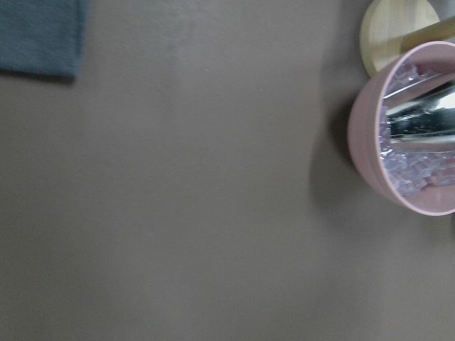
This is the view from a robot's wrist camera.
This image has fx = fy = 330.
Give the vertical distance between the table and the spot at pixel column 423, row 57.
0.066 m.
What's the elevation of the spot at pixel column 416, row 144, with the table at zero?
0.071 m.
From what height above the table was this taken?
0.369 m.
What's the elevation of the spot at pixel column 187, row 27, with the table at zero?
0.000 m.
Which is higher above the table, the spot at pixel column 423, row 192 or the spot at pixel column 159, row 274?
The spot at pixel column 423, row 192.
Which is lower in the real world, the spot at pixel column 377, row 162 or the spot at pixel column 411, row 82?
The spot at pixel column 411, row 82.
